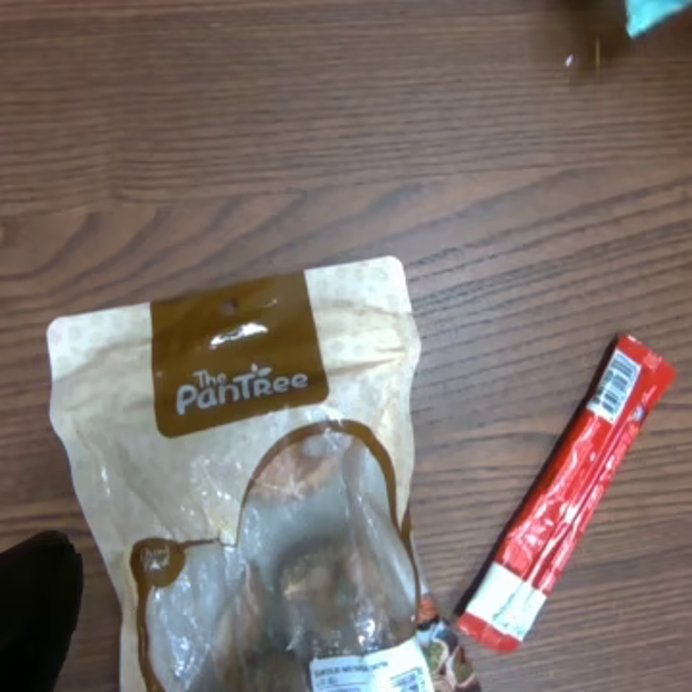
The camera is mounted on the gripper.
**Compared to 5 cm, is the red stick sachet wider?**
No

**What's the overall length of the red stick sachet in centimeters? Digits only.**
16

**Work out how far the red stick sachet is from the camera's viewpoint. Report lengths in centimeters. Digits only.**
29

